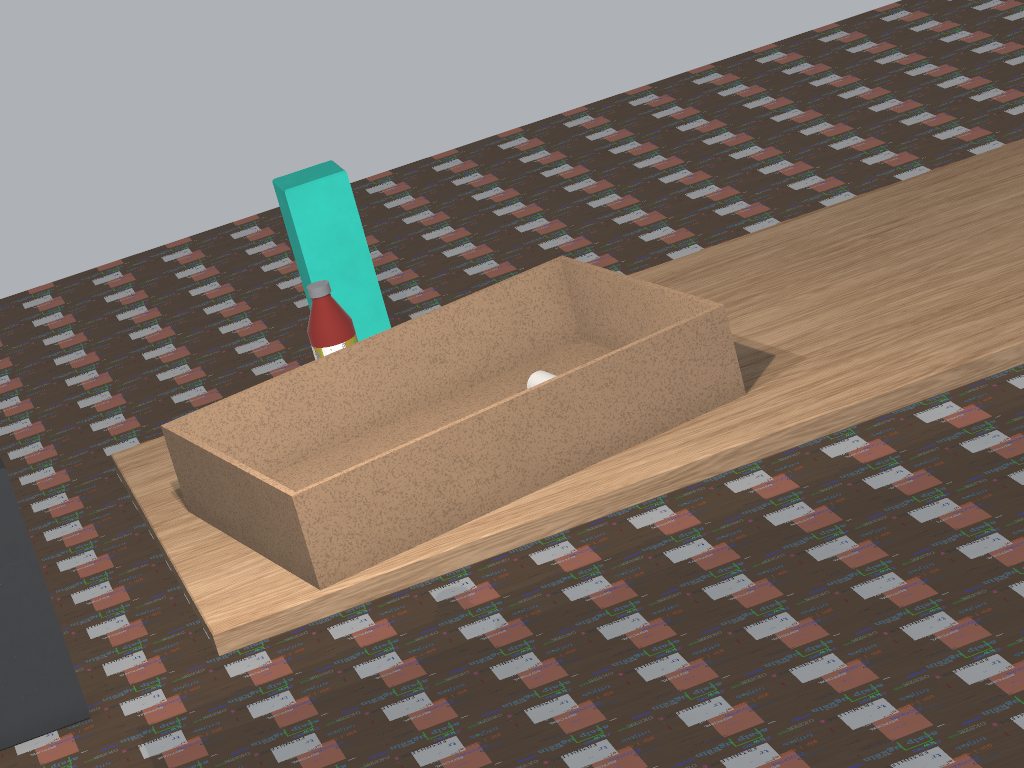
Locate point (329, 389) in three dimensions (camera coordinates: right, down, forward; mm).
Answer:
(-234, 7, 3655)

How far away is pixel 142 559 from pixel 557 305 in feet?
7.329

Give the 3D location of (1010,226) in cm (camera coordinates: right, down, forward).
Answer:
(66.8, -21.1, 381.7)

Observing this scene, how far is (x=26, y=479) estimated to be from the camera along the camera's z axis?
646.1cm

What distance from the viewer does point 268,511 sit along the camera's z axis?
10.871 ft

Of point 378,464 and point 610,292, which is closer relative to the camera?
point 378,464

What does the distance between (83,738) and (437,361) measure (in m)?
1.656

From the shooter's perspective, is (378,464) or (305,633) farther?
(305,633)

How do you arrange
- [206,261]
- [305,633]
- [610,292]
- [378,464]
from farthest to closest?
1. [206,261]
2. [305,633]
3. [610,292]
4. [378,464]

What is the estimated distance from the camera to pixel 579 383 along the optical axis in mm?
3372

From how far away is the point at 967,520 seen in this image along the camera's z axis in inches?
196.90

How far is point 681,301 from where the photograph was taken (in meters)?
3.525

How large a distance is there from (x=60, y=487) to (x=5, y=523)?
1346 mm

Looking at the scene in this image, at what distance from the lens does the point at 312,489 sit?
10.592 ft

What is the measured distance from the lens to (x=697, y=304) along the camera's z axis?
3.492 metres

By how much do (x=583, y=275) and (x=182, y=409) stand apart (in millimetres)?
3035

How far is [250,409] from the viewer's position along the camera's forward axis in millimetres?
3607

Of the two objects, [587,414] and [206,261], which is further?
[206,261]

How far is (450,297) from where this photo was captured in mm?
6917

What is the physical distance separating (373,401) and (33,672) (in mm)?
1641

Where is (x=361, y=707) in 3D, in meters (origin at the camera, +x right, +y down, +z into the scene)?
(-0.260, 0.559, 4.917)

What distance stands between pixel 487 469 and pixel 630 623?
167.1 centimetres

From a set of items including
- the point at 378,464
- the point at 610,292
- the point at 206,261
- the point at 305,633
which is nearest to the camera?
the point at 378,464
